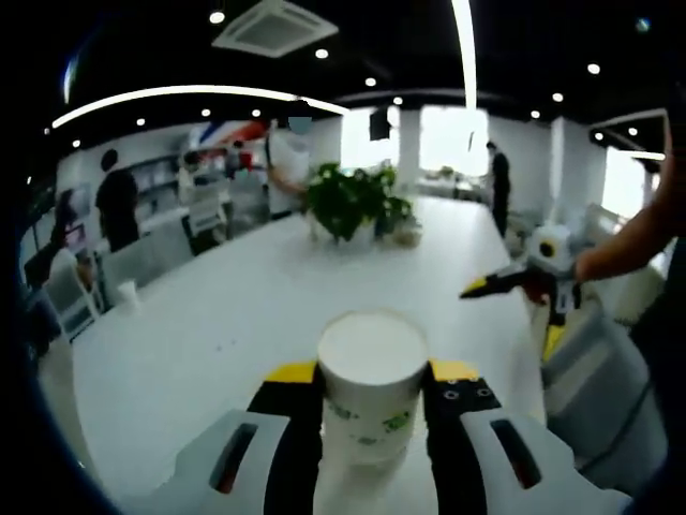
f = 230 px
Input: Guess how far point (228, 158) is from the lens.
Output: The range from the camera to point (228, 158) is 3.46 m.
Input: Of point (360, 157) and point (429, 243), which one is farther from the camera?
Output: Between point (429, 243) and point (360, 157), the object deeper in the scene is point (360, 157).
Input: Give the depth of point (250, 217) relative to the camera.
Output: The camera's distance to point (250, 217) comes out to 1.78 m.
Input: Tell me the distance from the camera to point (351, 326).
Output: The camera's distance to point (351, 326) comes out to 0.11 m.
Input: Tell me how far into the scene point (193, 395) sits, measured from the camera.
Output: In camera coordinates, point (193, 395) has a depth of 0.26 m.
